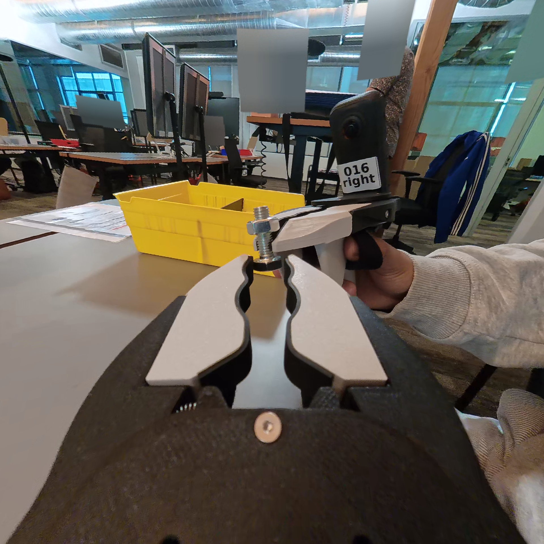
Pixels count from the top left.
| range delta the spot at <308, 195> minus the spot at <448, 497> (cm) | 237.8 |
| camera-to-spot at <450, 396> distance (cm) | 100.3 |
| estimated depth of the spot at <186, 25> (cm) | 430.6 |
| farther from viewpoint the spot at <180, 293> vs the spot at <95, 393> | spot at <180, 293> |
